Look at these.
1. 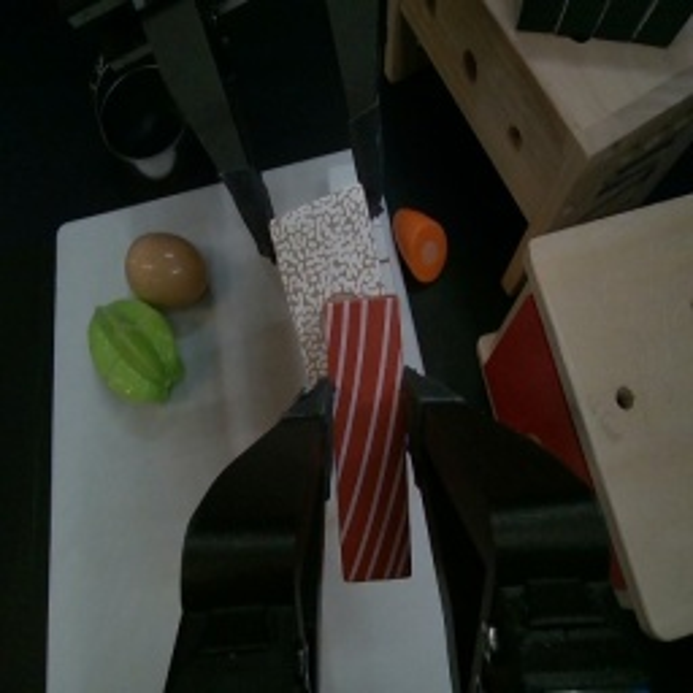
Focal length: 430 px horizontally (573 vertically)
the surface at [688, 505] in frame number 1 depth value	179 mm
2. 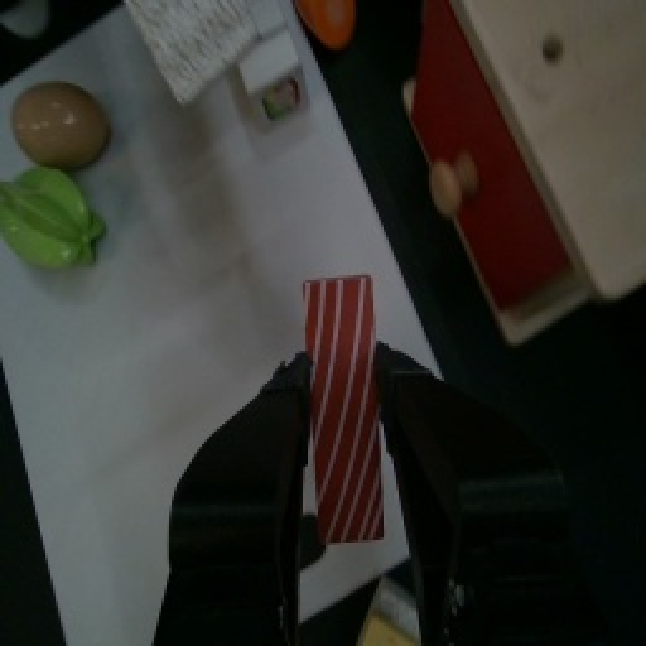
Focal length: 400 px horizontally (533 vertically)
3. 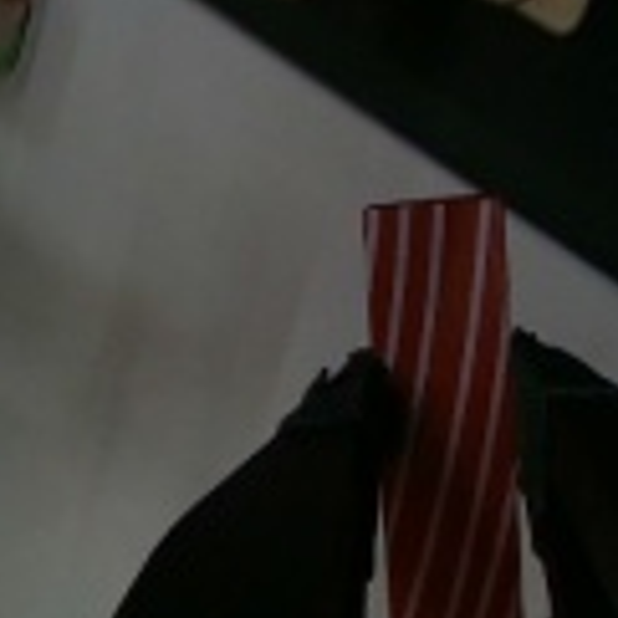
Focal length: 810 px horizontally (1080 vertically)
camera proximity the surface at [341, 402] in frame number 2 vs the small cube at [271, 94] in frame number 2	the surface at [341, 402] in frame number 2
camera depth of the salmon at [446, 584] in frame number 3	132 mm
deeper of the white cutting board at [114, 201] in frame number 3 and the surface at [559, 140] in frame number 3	the white cutting board at [114, 201] in frame number 3
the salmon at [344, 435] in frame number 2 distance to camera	132 mm
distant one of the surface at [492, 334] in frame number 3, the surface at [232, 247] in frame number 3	the surface at [232, 247] in frame number 3
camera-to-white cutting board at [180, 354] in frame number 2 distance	254 mm
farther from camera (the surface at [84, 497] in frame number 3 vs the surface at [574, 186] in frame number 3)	the surface at [84, 497] in frame number 3
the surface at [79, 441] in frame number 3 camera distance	302 mm
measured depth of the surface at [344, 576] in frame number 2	224 mm
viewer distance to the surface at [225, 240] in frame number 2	264 mm
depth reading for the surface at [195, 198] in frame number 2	271 mm
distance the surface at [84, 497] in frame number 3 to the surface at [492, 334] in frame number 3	213 mm
